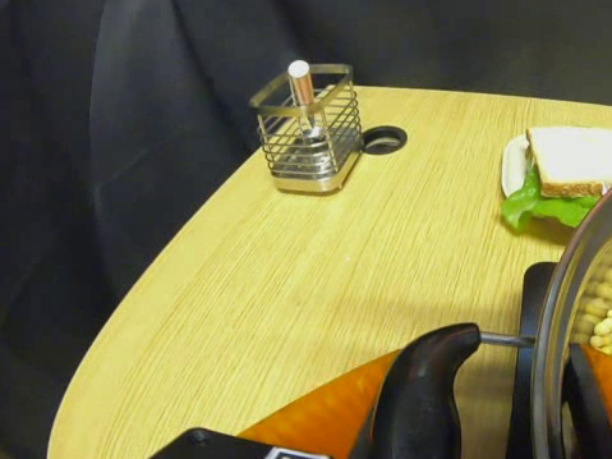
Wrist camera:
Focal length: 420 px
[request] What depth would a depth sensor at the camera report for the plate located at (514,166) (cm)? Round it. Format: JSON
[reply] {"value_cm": 36}
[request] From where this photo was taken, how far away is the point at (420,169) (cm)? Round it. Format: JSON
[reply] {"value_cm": 42}
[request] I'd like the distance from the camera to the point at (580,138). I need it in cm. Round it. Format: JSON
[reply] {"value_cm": 32}
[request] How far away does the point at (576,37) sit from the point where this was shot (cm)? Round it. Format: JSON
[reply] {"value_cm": 40}
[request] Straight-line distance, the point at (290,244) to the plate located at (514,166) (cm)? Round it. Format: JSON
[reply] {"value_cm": 23}
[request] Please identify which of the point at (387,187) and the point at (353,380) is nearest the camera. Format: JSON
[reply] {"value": "point at (353,380)"}
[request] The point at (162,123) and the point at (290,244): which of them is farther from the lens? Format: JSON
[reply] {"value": "point at (162,123)"}
